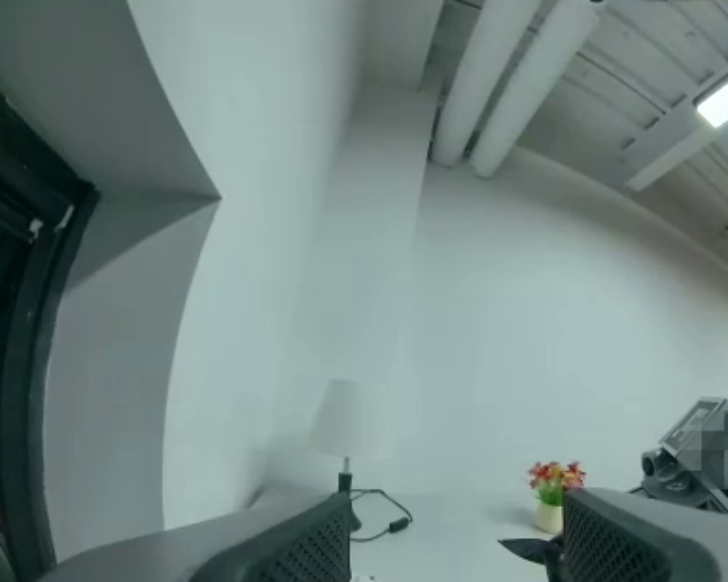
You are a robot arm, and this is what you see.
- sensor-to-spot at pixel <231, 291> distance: 56 centimeters
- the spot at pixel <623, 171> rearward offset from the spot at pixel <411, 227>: 35 centimeters
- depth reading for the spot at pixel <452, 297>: 125 centimeters
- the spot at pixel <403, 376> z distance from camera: 113 centimeters
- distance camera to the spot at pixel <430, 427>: 105 centimeters
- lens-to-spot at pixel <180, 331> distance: 40 centimeters
